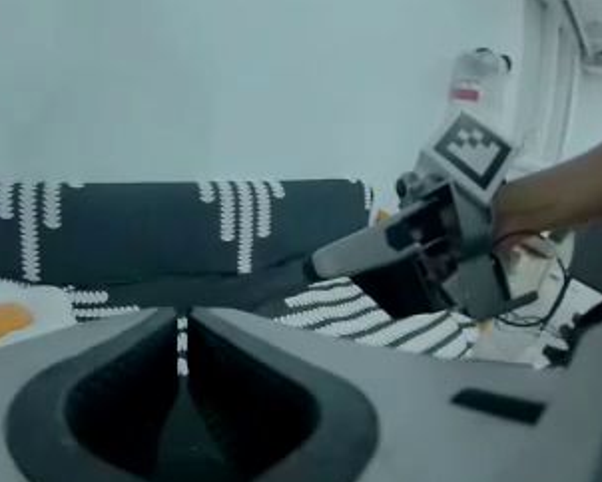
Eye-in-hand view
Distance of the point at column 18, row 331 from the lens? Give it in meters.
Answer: about 0.449m
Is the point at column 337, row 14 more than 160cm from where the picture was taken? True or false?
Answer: false
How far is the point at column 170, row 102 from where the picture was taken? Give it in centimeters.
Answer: about 72.6cm
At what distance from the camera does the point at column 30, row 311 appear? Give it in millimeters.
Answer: about 504mm
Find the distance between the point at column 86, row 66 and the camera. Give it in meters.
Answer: about 0.534m
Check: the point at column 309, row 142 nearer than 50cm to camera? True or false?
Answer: false
